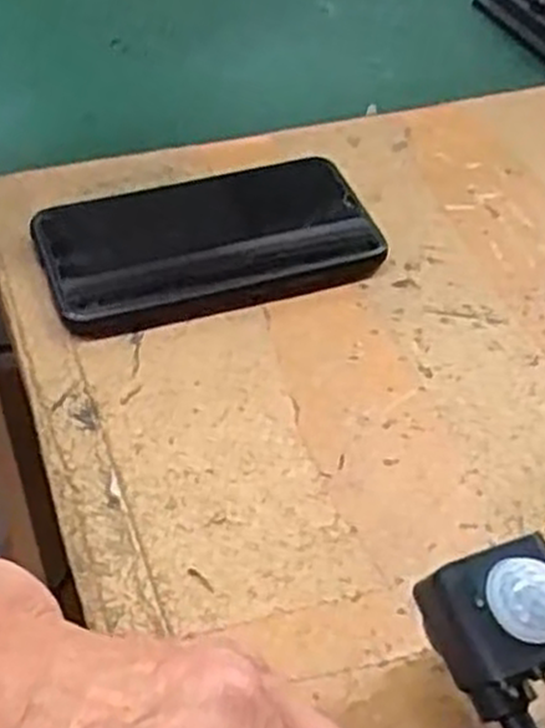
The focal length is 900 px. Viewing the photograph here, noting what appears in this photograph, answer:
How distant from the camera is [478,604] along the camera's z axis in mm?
260

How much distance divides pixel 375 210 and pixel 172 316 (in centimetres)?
12.3

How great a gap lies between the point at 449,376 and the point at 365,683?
143 millimetres

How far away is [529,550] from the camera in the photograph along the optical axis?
273 millimetres

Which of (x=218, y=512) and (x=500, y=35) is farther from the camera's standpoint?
(x=500, y=35)

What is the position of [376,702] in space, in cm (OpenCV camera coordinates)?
(3.3, 10.9, 29.6)

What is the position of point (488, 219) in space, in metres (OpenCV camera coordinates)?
(0.108, -0.073, 0.464)

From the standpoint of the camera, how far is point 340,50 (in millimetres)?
640

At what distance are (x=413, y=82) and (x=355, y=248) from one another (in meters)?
0.248

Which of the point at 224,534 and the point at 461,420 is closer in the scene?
the point at 224,534

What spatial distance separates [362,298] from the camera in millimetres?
420

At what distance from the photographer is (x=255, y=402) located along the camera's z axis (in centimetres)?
37.3

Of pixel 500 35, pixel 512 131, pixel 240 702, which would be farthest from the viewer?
pixel 500 35

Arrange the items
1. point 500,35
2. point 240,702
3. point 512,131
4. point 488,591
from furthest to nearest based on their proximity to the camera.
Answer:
point 500,35, point 512,131, point 488,591, point 240,702

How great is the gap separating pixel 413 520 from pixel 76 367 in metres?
0.151

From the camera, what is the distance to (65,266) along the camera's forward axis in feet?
1.325

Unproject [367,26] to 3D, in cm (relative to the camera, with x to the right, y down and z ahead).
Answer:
(7.1, -25.6, 68.6)

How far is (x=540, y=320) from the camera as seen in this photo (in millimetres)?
417

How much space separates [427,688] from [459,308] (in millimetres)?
181

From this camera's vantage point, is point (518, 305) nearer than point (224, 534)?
No

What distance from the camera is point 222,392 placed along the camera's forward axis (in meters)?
0.376

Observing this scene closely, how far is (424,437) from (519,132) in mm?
226

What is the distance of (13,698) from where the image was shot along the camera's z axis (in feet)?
0.761
